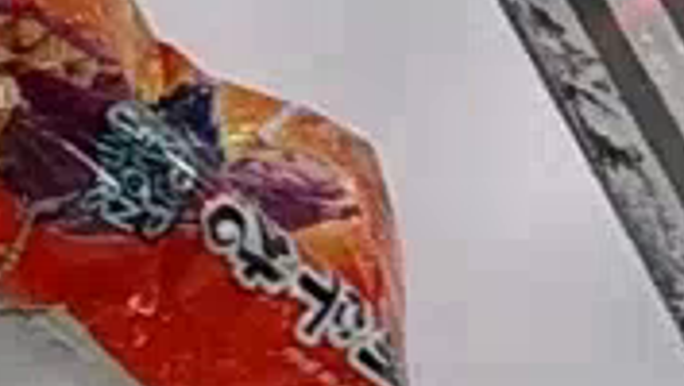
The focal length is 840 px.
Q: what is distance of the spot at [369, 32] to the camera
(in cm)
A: 49 centimeters
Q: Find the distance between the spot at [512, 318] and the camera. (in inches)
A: 17 inches
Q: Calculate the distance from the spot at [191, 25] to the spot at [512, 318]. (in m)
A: 0.22 meters
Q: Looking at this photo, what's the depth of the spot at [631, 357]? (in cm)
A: 49 centimeters
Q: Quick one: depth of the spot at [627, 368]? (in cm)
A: 49 centimeters
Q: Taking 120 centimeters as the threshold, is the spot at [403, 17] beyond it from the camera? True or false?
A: false
